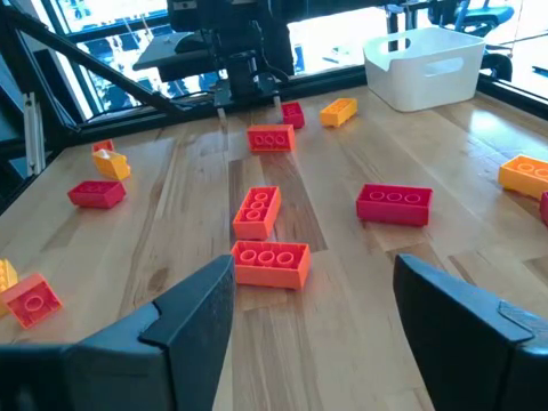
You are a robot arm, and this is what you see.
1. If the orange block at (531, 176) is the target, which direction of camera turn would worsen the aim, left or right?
Left.
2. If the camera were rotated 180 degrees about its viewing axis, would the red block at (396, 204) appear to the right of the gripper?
No.
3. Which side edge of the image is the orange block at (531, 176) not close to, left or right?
Left.
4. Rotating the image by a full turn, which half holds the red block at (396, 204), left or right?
Right.
